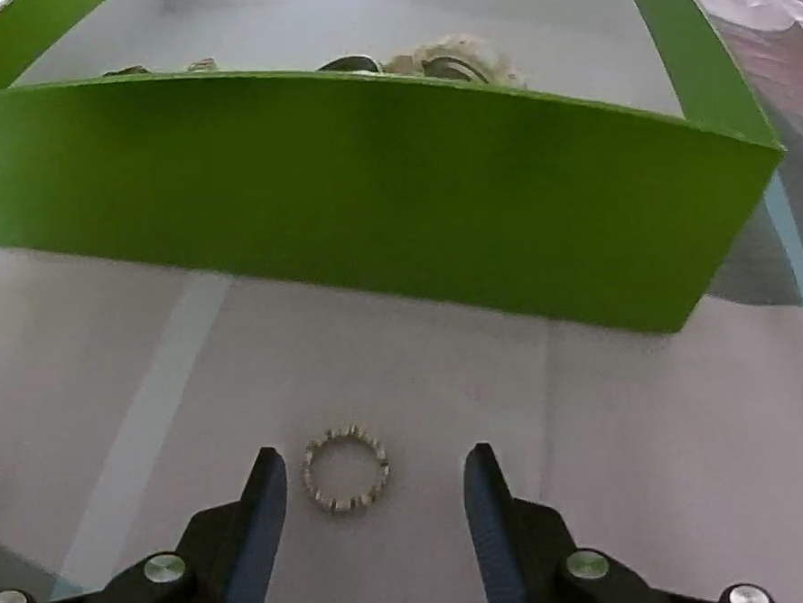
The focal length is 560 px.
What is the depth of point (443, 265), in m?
0.149
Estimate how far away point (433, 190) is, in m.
0.127
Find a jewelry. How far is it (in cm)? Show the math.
Pixel: (353, 433)
Edges: (304, 481), (386, 455)
Size in pixels = √((386 − 304)² + (481 − 455)²) = 86 px
Real size ≈ 2.2 cm
Depth = focal length × real size ÷ size in pixels = 560 × 2.2 ÷ 86 = 14.3 cm
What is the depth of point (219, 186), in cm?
13.9
